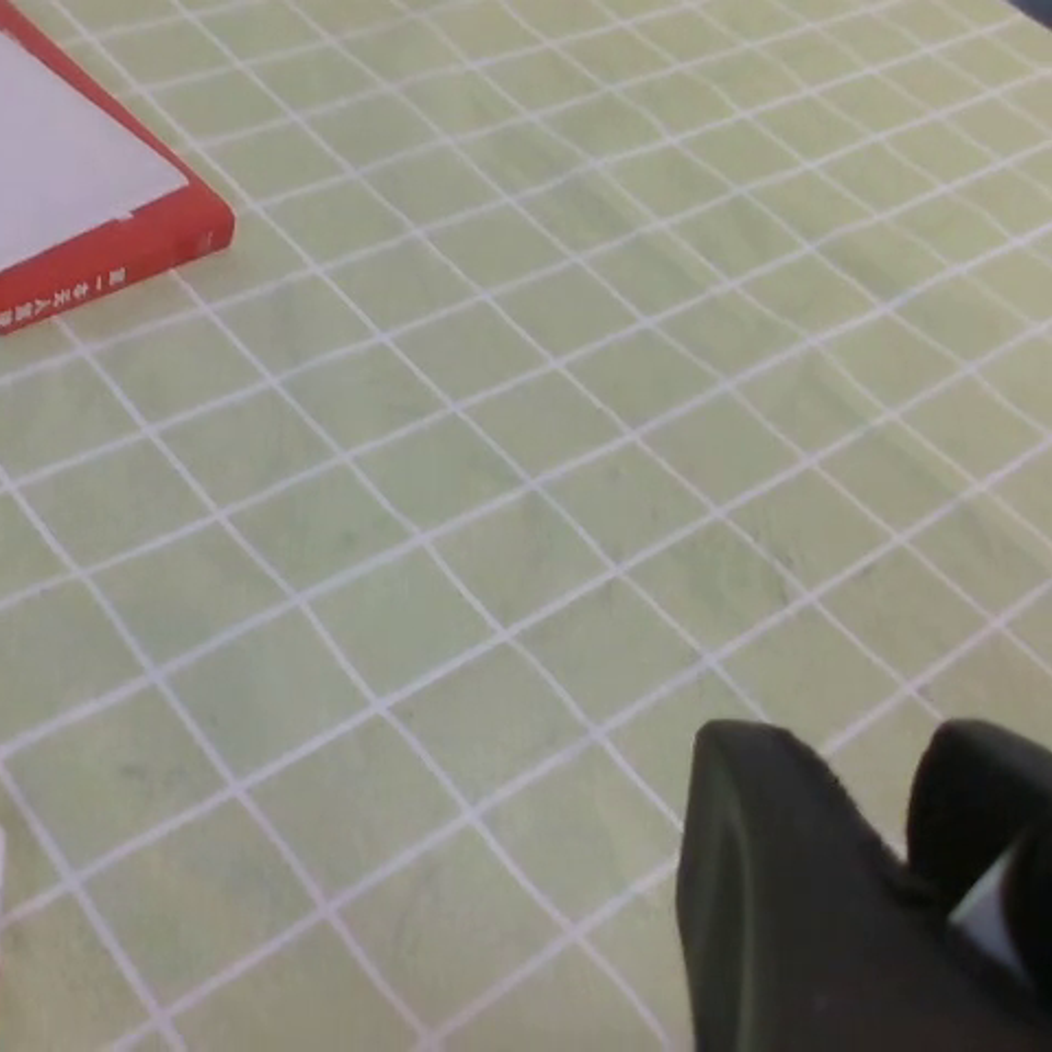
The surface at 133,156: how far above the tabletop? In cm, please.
1.8 centimeters
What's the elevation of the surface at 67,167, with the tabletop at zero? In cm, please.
1.8 centimeters
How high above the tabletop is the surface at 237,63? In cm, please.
0.0 centimeters
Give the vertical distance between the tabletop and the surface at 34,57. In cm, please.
1.8 centimeters
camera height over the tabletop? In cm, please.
30.2 centimeters
